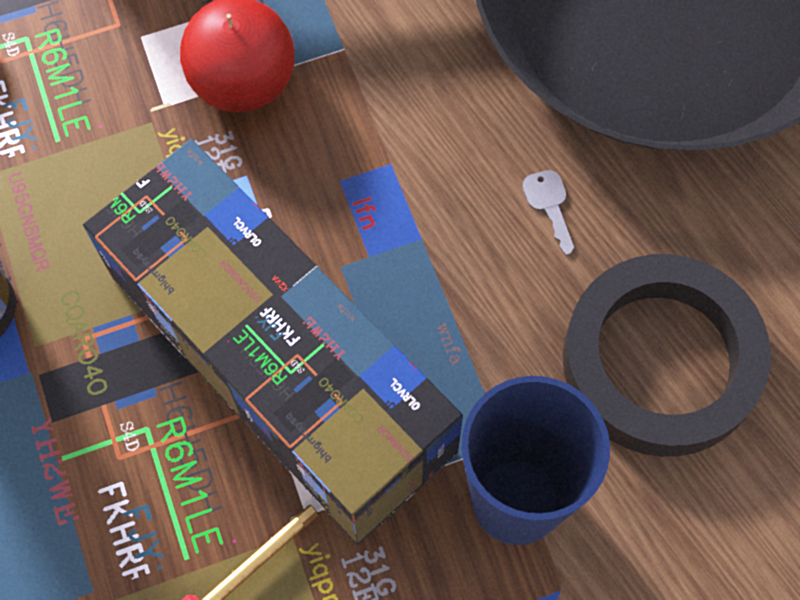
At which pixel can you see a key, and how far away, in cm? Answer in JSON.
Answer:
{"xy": [549, 203], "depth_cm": 77.3}

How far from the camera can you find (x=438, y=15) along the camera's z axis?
2.700 feet

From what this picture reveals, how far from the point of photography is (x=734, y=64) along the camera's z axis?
0.804 metres

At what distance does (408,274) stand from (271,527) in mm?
163

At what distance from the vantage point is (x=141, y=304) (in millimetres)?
731

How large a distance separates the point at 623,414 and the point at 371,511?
14.7 centimetres

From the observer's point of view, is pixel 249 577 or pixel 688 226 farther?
pixel 688 226

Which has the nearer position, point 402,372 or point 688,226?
point 402,372

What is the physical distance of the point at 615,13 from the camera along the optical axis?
32.20 inches

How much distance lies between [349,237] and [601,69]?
18.6 cm

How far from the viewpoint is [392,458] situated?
0.643 meters

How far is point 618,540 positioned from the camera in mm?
705

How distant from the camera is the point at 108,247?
684mm

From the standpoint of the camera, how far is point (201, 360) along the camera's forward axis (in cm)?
68.6

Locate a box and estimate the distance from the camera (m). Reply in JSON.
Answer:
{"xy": [277, 340], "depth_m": 0.665}

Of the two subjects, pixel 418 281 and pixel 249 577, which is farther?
pixel 418 281

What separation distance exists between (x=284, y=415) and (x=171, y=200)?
13.2 cm

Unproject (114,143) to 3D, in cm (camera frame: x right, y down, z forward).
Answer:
(-17.0, -9.3, 79.2)

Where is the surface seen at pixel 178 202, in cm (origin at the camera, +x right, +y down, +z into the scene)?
(-11.6, -5.1, 69.3)
